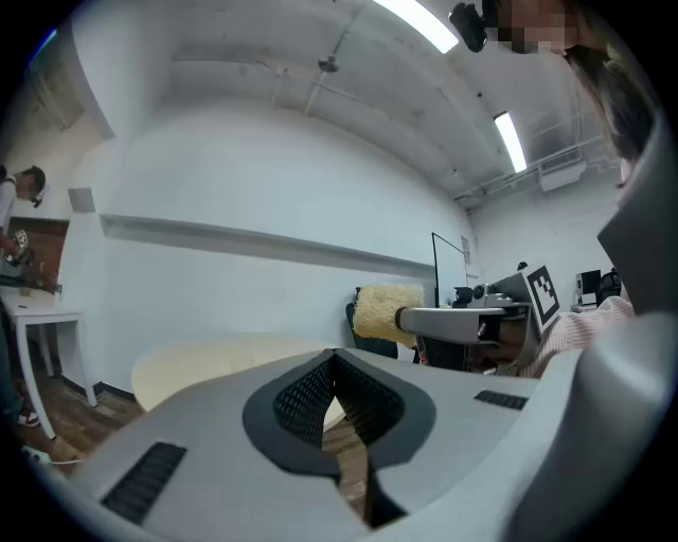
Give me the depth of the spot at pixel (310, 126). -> 1.31 m.
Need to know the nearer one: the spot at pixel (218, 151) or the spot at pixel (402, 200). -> The spot at pixel (218, 151).
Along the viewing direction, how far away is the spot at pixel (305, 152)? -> 1.23 m.
